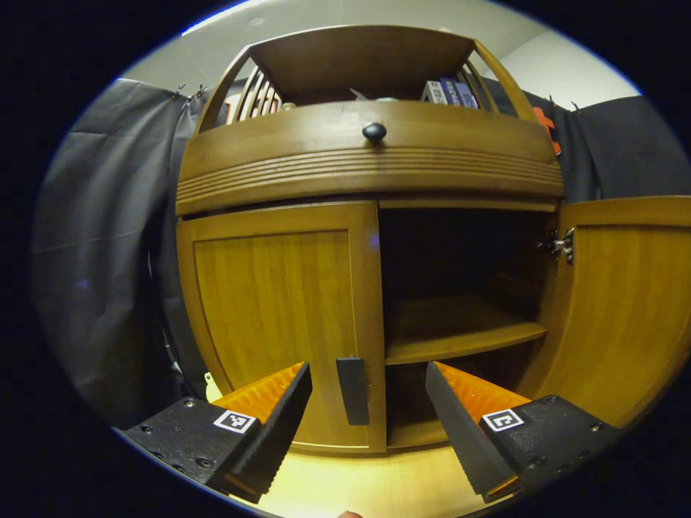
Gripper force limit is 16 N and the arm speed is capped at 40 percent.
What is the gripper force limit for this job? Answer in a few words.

16 N

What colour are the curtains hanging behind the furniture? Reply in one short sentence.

The curtains are black or dark grey.

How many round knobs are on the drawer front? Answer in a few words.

One round knob.

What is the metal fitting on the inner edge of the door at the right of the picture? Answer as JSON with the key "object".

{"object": "hinge"}

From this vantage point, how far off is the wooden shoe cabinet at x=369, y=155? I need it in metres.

0.217 m

